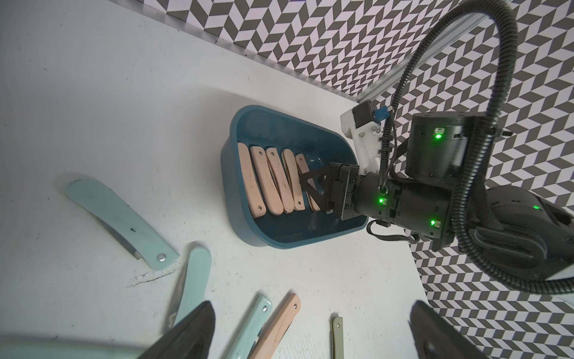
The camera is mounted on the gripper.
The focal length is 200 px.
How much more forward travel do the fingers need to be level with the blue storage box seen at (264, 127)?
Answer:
about 23.3cm
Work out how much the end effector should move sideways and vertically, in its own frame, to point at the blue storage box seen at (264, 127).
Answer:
left: 5.7cm, up: 3.5cm
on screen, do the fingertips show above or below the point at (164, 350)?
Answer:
above
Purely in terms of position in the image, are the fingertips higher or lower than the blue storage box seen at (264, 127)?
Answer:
lower
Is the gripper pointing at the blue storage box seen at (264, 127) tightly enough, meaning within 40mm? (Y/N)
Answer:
N
